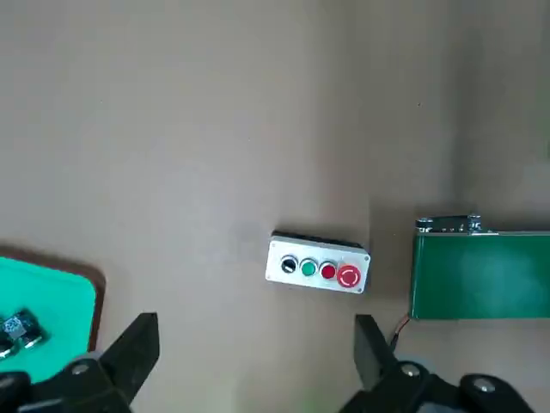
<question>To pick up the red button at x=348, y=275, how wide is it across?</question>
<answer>3.8cm</answer>
